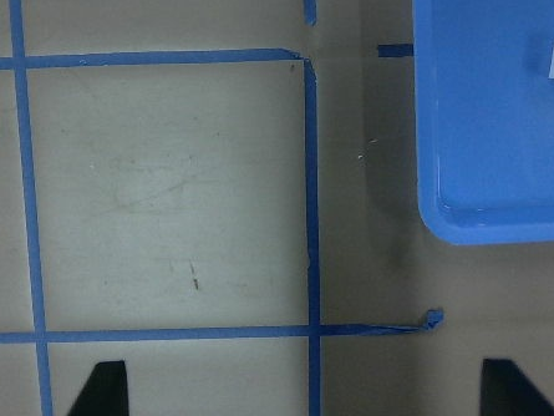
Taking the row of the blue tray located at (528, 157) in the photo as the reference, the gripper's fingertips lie below it.
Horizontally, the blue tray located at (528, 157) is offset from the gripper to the right.
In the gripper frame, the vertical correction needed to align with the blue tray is 2.2 cm up.
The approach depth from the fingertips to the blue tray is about 33.2 cm.
